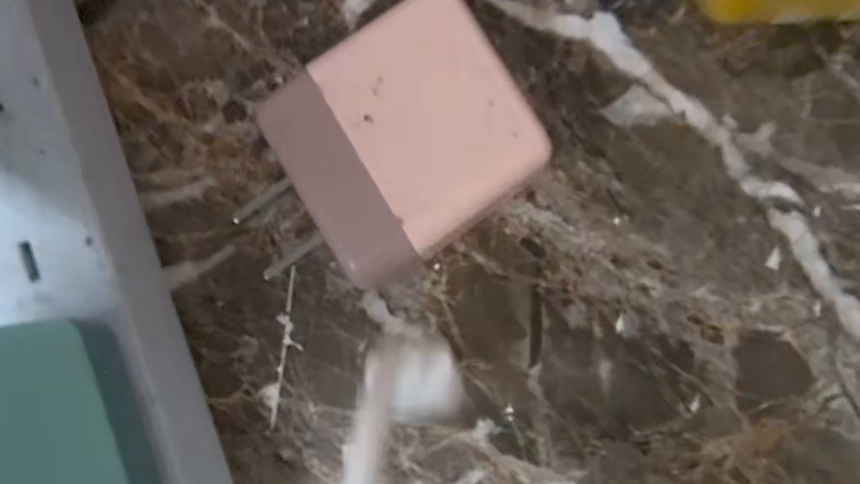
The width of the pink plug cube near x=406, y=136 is 45 millimetres.
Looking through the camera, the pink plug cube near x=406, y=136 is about 139 millimetres away.
